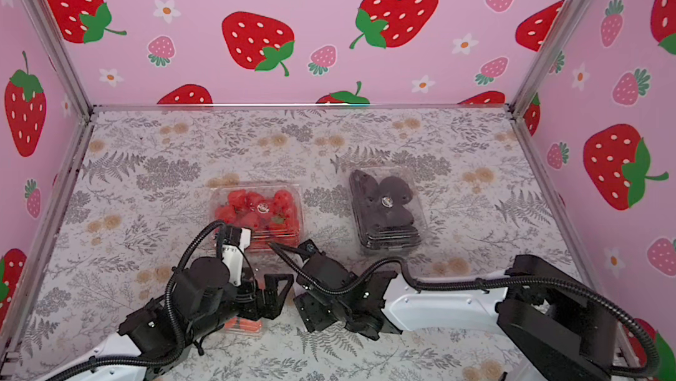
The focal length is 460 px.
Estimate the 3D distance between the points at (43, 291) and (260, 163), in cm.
53.8
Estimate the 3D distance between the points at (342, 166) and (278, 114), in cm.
23.6
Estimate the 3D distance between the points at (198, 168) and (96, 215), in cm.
25.4
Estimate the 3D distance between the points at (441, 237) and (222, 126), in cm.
60.1
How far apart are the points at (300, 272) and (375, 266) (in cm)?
11.8
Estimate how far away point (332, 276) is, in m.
0.693
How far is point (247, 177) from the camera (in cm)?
109.6
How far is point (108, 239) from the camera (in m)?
0.993
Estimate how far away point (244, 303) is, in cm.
71.5
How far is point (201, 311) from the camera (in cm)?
62.5
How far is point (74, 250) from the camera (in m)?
0.980
